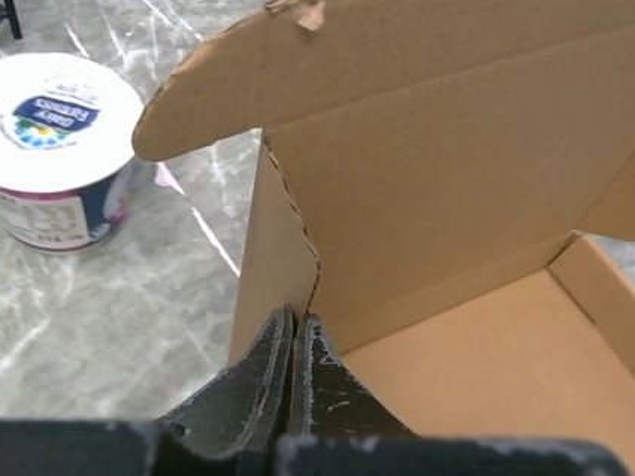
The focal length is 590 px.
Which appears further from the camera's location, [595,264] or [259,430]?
[595,264]

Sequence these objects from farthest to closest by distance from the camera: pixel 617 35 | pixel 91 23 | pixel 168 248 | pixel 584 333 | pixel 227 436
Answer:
pixel 91 23 → pixel 584 333 → pixel 168 248 → pixel 617 35 → pixel 227 436

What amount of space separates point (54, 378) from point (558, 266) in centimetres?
25.5

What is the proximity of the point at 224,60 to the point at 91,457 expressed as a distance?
0.271ft

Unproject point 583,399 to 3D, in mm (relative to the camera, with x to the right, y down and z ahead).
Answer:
(132, 80, 285)

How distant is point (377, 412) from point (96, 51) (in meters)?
0.323

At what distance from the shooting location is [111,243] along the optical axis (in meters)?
0.277

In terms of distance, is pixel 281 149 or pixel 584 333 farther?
pixel 584 333

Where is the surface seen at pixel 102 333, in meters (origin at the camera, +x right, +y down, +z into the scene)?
(-0.093, 0.041, 0.251)

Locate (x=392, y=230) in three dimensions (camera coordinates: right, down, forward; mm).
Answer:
(25, -2, 192)

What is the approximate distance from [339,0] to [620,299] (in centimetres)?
25.4

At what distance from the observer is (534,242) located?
10.85 inches

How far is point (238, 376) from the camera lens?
0.100 meters

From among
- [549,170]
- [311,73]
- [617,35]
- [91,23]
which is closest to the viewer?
[311,73]

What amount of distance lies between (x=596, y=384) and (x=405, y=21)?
9.61 inches

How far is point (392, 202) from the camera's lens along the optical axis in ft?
0.580

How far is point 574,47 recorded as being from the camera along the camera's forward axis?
156mm

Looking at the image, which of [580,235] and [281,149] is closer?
[281,149]

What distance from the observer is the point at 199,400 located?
8.9 centimetres

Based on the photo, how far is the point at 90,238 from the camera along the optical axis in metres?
0.257

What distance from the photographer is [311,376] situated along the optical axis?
0.099 meters

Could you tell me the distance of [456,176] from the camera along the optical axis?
0.183 meters

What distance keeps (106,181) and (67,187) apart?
0.66 inches
